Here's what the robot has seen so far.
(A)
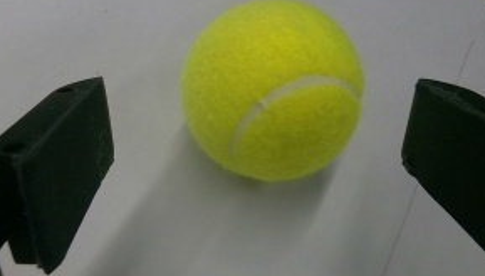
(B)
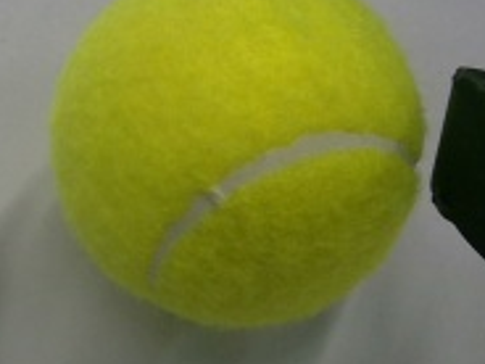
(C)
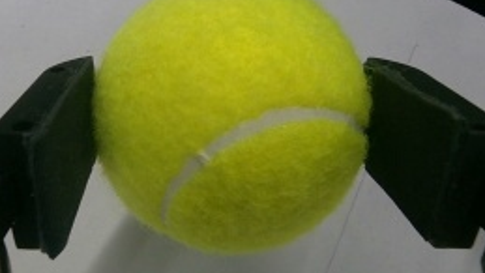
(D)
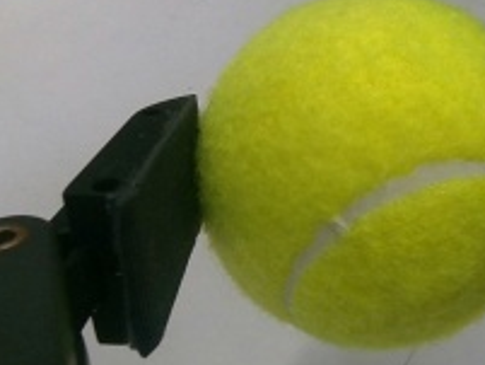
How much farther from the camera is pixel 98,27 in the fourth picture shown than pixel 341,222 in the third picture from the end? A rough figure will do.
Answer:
225mm.
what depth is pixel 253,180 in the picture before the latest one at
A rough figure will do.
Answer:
~69mm.
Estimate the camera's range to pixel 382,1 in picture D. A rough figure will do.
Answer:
~75mm.
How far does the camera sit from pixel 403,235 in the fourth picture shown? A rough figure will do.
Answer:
~65mm.
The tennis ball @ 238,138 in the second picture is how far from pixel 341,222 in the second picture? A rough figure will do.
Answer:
~20mm.
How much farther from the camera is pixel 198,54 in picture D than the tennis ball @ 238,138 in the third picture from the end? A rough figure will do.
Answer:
221mm.
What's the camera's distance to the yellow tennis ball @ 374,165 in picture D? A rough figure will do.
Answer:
~64mm.
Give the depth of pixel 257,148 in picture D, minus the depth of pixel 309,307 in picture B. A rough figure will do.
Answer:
-25mm.
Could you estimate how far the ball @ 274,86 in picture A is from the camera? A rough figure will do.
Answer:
~107mm.
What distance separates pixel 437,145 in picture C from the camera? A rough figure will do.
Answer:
~82mm.
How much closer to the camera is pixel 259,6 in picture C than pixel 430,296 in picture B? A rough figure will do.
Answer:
75mm.
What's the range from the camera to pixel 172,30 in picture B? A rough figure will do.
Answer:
~81mm.
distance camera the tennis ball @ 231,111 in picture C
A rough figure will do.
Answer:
~66mm.
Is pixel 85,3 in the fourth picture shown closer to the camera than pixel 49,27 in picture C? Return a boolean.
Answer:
False
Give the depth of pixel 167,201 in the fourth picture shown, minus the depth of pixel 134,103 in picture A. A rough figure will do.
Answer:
-73mm.
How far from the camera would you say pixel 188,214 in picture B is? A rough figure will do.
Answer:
~80mm.
